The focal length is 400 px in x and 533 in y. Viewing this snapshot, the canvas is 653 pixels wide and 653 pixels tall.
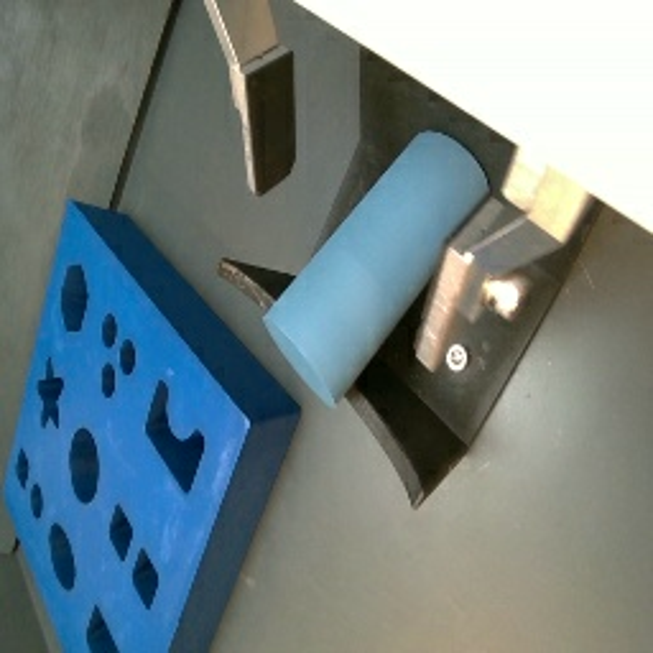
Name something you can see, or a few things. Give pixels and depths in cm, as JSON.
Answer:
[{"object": "board", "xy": [128, 437], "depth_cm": 26.8}, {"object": "dark fixture", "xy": [424, 457], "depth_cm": 15.7}]

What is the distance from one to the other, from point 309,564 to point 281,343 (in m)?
0.134

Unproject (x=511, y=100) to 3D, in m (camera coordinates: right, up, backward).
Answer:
(0.034, 0.030, -0.069)

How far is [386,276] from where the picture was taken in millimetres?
157

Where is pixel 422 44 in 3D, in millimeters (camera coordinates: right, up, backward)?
(20, 42, -77)

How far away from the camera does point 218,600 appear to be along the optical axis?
27.0cm

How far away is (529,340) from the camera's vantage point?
0.596ft

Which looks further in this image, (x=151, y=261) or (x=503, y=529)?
(x=151, y=261)

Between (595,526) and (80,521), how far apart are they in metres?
0.329

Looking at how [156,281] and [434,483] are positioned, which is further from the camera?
[156,281]

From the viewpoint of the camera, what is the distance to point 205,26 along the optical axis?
307 mm

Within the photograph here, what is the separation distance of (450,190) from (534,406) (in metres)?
0.085

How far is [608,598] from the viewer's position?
16.8 cm

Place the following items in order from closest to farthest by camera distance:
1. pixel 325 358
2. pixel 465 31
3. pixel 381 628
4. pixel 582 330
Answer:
pixel 465 31
pixel 325 358
pixel 582 330
pixel 381 628

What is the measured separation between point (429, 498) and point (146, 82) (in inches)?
12.81

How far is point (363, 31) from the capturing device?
8.5 cm

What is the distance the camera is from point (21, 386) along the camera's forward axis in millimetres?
400

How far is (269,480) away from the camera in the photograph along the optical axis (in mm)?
255
